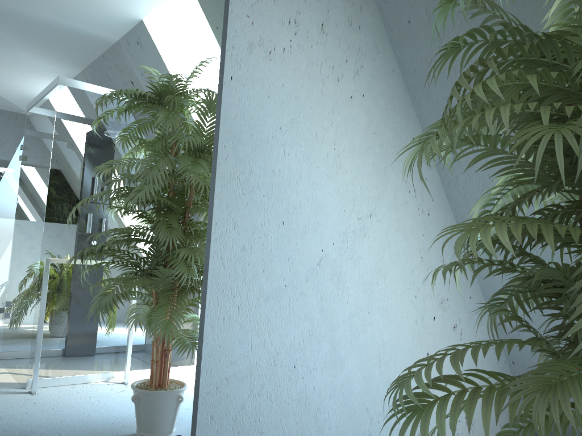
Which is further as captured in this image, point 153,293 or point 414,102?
point 414,102

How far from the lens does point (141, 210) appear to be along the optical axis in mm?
1495

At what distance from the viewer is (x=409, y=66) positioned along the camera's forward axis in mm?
2193

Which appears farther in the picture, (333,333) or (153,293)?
(333,333)

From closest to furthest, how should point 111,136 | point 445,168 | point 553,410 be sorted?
point 553,410, point 111,136, point 445,168

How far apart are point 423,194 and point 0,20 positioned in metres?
1.75

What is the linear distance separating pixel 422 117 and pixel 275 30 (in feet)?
2.75

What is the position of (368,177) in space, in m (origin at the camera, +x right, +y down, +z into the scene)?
(0.32, -0.17, 2.09)

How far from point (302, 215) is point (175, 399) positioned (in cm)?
76

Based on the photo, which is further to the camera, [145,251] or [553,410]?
[145,251]

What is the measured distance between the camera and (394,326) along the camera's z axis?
2168mm

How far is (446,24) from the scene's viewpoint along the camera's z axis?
1983mm

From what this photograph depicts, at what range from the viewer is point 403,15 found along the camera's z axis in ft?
6.84

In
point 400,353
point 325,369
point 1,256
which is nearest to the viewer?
point 1,256

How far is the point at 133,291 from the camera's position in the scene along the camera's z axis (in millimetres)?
1473

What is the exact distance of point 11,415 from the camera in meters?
1.27

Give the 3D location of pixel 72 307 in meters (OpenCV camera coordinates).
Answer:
(-0.59, 0.24, 1.37)

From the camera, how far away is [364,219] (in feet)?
6.78

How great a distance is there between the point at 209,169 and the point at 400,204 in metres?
0.95

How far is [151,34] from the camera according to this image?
5.01ft

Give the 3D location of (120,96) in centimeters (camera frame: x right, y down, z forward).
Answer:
(-50, -35, 146)

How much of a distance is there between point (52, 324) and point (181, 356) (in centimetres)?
40

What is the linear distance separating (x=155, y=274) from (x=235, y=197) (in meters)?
0.36
